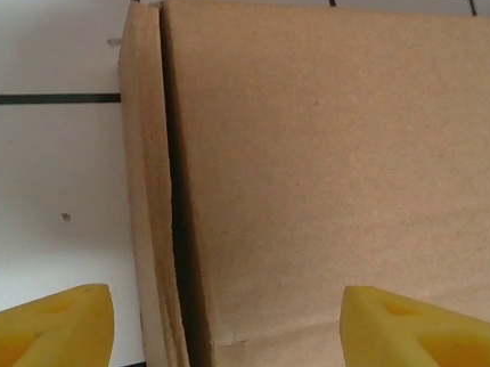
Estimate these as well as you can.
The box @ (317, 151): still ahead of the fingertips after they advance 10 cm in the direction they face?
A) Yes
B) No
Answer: B
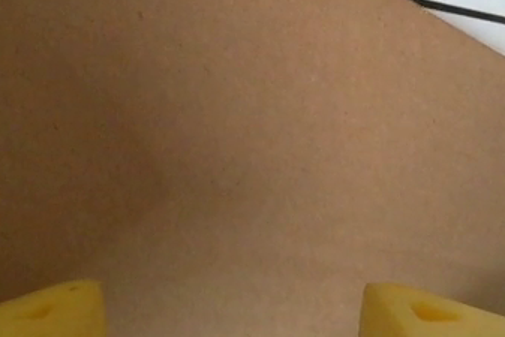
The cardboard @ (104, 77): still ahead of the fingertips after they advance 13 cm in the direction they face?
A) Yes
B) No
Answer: B
